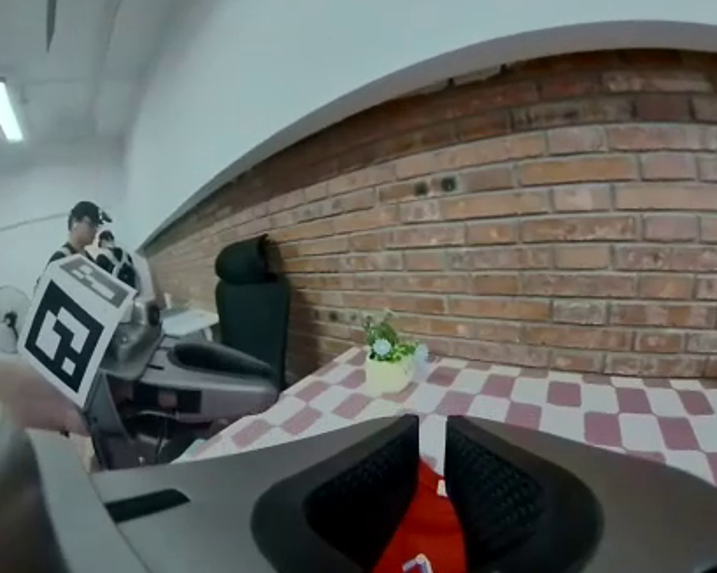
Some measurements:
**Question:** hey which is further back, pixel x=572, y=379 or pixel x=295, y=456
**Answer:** pixel x=572, y=379

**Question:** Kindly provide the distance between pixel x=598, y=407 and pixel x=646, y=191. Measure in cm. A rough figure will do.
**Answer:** roughly 42 cm

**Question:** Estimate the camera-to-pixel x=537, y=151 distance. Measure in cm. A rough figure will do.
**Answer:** roughly 41 cm

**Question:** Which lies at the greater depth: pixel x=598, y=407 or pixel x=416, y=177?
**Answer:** pixel x=416, y=177

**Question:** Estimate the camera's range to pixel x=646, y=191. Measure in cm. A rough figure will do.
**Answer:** roughly 28 cm

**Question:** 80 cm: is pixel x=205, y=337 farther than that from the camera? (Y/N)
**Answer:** Y

